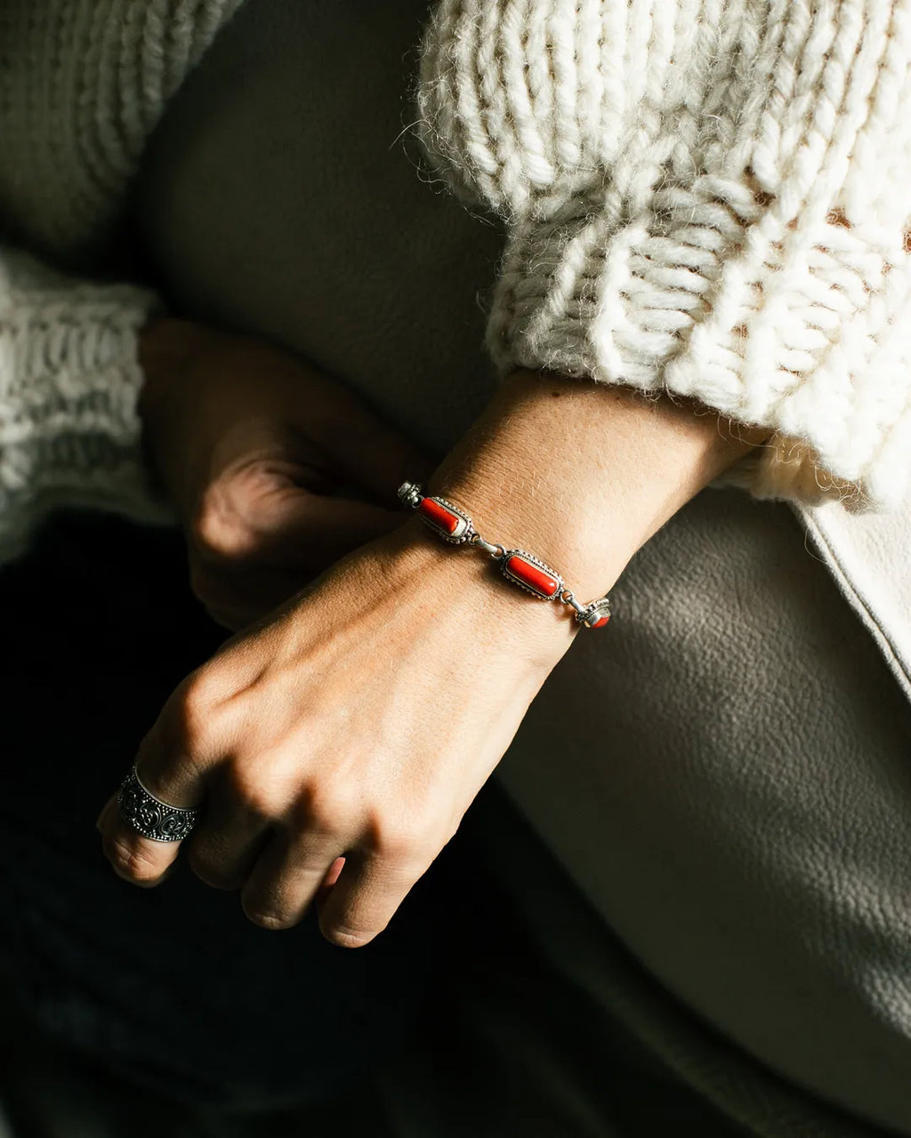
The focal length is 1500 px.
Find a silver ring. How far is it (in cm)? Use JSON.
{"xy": [153, 813], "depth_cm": 36.0}
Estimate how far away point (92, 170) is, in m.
0.429
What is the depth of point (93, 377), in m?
0.439
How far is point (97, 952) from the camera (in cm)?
46.7
